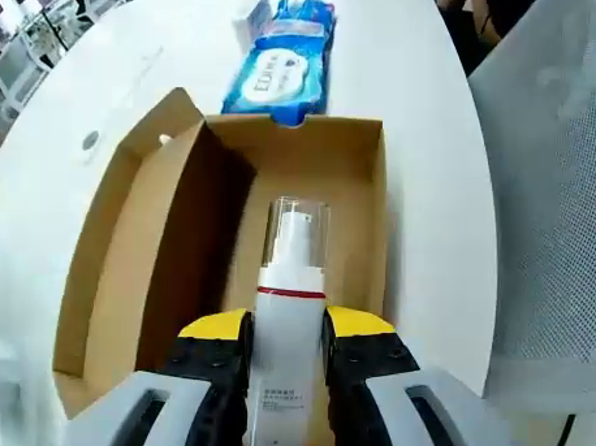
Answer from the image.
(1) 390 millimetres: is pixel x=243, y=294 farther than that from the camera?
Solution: no
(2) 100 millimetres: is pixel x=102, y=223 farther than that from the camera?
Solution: yes
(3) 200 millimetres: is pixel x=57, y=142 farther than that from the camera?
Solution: yes
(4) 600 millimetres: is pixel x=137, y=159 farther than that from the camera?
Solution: no
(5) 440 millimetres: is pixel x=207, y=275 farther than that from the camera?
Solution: no
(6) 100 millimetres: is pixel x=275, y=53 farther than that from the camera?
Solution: yes
